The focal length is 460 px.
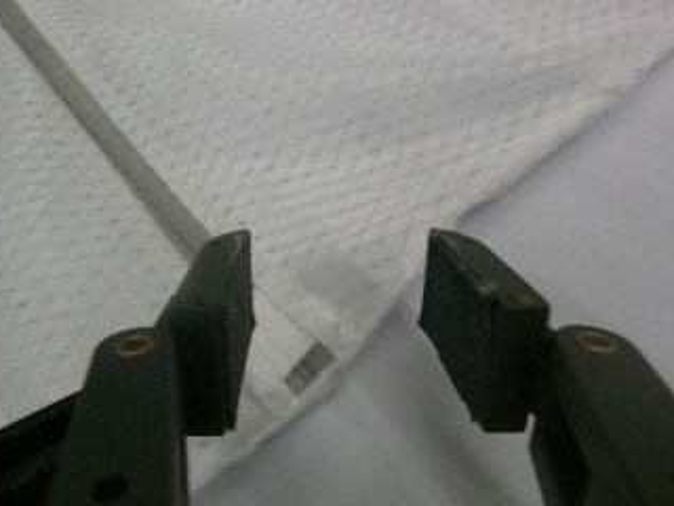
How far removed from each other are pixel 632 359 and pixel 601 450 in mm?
18

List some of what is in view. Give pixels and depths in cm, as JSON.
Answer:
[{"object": "zipper", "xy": [93, 121], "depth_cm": 17.3}]

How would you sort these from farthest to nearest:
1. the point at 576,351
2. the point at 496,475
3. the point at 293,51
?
the point at 293,51
the point at 496,475
the point at 576,351

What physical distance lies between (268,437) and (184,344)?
0.201 feet

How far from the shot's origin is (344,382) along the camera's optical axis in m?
0.125

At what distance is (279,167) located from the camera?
155 mm

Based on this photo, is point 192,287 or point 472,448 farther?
point 472,448

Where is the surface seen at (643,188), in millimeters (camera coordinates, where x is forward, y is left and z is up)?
(141, -91, 19)

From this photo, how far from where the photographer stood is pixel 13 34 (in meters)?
0.198

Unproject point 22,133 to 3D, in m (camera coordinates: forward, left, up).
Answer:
(0.170, 0.122, 0.046)

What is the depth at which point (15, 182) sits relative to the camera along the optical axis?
160 millimetres

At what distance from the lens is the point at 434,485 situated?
11.2cm

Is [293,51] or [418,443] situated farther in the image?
[293,51]

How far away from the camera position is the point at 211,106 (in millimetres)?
172

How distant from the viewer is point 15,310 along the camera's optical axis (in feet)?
0.432

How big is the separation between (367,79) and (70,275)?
0.399ft

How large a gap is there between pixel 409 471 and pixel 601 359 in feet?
0.215

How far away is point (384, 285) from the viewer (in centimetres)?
11.6
